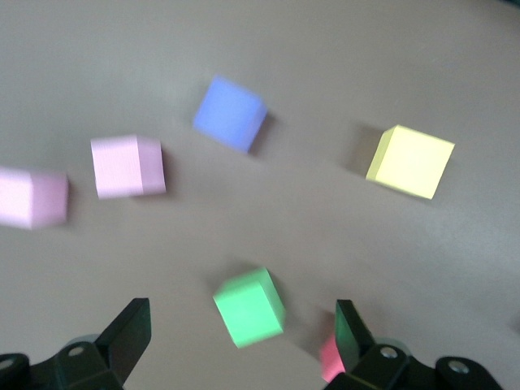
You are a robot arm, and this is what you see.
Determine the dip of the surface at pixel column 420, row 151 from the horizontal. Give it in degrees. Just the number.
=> 1
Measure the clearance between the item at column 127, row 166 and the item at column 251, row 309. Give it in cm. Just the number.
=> 15
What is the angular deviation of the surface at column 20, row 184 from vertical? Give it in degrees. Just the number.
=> 88
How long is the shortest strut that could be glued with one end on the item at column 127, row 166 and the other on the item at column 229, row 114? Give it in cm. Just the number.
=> 7
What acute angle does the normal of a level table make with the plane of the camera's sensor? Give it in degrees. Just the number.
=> 81
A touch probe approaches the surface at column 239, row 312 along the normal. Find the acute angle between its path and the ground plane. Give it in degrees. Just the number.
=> 89
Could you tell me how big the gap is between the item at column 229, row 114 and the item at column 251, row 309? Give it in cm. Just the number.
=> 15
